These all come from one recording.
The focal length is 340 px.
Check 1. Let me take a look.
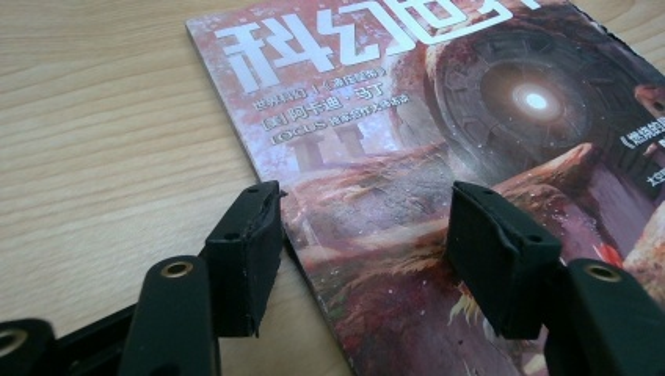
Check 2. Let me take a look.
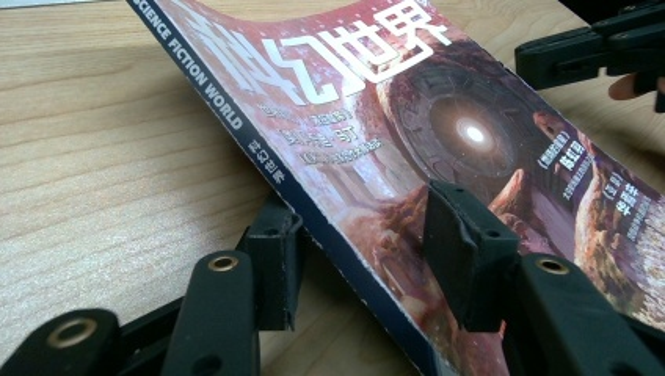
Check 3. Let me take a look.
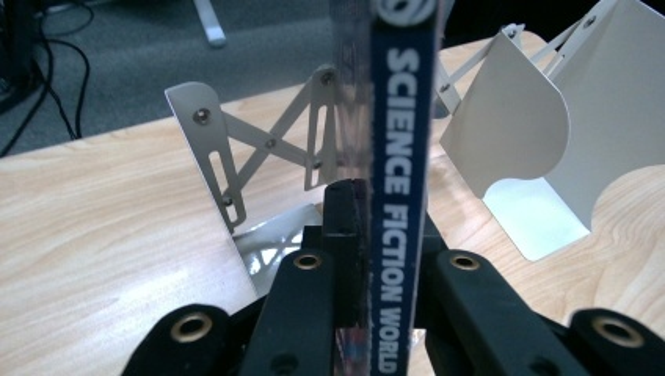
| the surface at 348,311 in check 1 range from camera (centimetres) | 8.7 |
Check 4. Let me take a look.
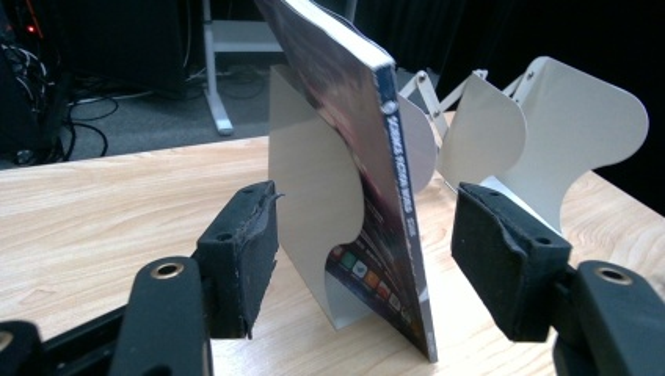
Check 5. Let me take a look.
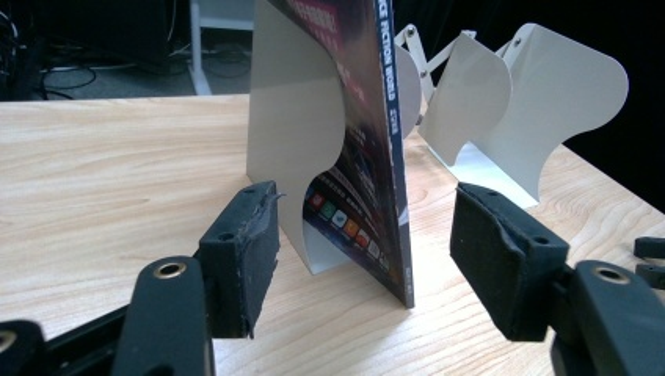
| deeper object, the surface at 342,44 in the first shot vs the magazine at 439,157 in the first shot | surface at 342,44 in the first shot |
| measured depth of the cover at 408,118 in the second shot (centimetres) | 15.4 |
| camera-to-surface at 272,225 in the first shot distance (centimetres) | 8.4 |
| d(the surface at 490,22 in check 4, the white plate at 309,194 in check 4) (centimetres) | 134.7 |
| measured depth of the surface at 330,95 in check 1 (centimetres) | 13.6 |
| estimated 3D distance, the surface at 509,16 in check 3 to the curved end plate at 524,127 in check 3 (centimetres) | 115.4 |
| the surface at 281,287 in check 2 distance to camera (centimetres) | 7.1 |
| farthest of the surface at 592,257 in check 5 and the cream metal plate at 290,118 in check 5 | surface at 592,257 in check 5 |
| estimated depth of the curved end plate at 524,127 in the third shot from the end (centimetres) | 25.4 |
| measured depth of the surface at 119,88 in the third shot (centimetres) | 124.5 |
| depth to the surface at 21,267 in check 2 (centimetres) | 8.2 |
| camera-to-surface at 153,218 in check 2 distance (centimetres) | 9.9 |
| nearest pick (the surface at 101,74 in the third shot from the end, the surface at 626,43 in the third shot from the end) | surface at 626,43 in the third shot from the end |
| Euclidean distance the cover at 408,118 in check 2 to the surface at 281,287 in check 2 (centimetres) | 10.8 |
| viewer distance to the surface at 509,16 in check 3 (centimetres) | 116.0 |
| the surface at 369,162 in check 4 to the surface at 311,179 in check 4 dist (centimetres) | 9.1 |
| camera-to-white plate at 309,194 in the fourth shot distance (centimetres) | 25.3 |
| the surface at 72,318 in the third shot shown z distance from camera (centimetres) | 25.8 |
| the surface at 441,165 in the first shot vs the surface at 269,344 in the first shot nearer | surface at 269,344 in the first shot |
